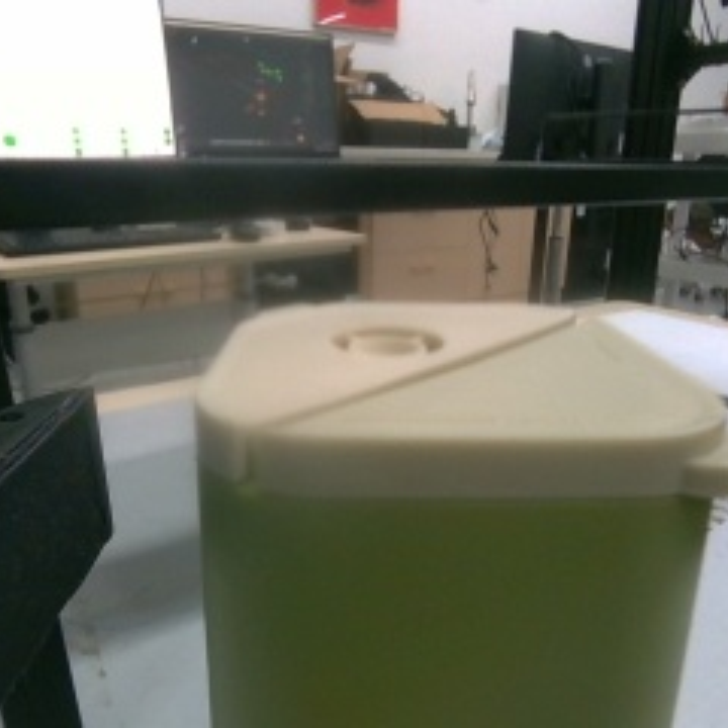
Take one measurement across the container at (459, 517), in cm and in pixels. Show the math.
Real size ≈ 5.4 cm
Edges: (201, 515), (708, 515)
Size in the image = 708 - 201 = 507 px
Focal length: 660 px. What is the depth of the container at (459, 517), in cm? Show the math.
Depth = focal length × real size / size in the image = 660 × 5.4 / 507 = 7.0 cm
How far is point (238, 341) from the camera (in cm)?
9.5
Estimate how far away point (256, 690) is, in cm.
7.4
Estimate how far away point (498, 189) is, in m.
0.20
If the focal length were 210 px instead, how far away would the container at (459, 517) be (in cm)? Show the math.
Depth = focal length × real size / size in the image = 210 × 5.4 / 507 = 2.2 cm
